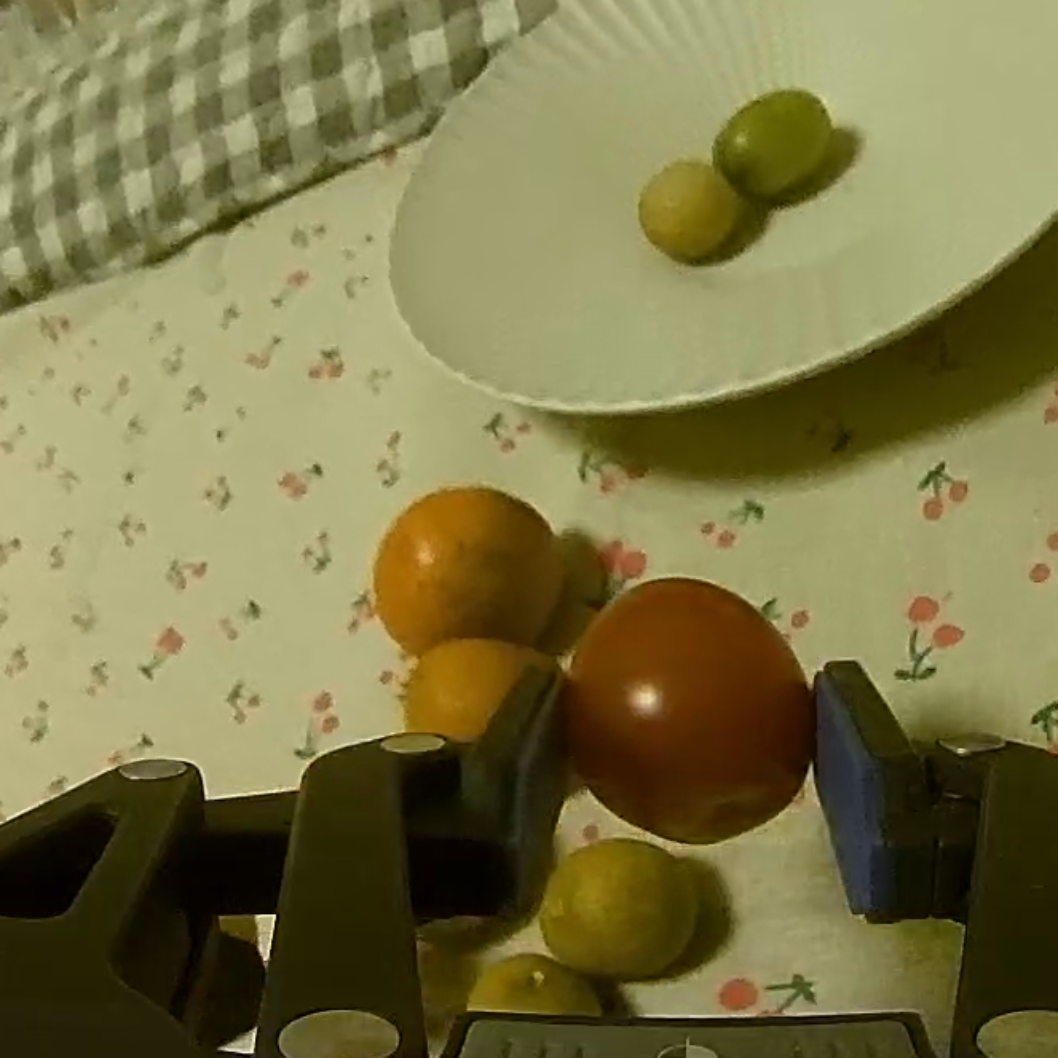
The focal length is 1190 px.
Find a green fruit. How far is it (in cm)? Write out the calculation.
Location: (773, 141)
Edges: (733, 186), (819, 100)
Apparent size = sqrt((819 - 733)^2 + (186 - 100)^2) = 122 px
Actual size ≈ 3.4 cm
Depth = focal length * actual size / apparent size = 1190 * 3.4 / 122 = 33.2 cm
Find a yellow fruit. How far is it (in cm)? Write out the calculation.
Location: (463, 567)
Edges: (372, 575), (560, 562)
Apparent size = sqrt((560 - 372)^2 + (575 - 562)^2) = 188 px
Actual size ≈ 4.1 cm
Depth = focal length * actual size / apparent size = 1190 * 4.1 / 188 = 26.0 cm
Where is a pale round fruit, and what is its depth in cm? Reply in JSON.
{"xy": [525, 983], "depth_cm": 18.7}
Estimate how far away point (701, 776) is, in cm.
12.9
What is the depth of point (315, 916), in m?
0.07
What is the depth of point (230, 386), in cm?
39.3
